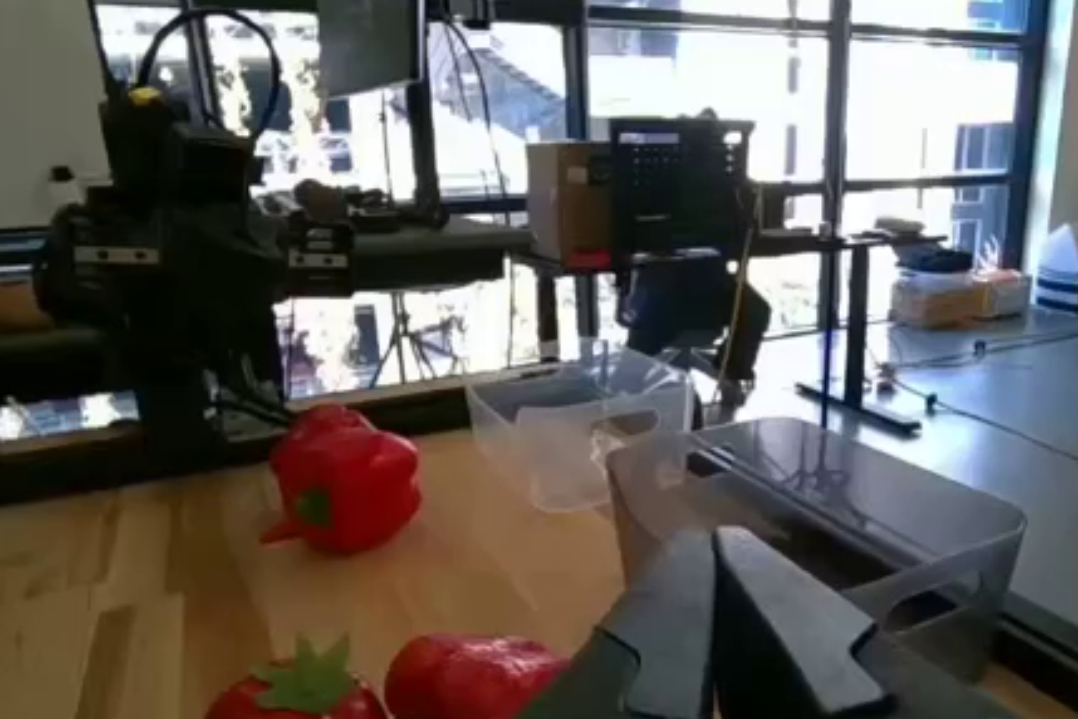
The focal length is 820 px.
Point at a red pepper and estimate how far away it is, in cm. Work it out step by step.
Position in the image: (343, 466)
Edge pixels: (278, 475), (418, 488)
Size in the image = sqrt((418 - 278)**2 + (488 - 475)**2) = 141 px
True size ~ 8.9 cm
Depth = focal length * true size / size in the image = 820 * 8.9 / 141 = 51.8 cm
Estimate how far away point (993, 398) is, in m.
3.628
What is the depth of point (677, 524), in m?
0.496
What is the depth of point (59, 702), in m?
0.390
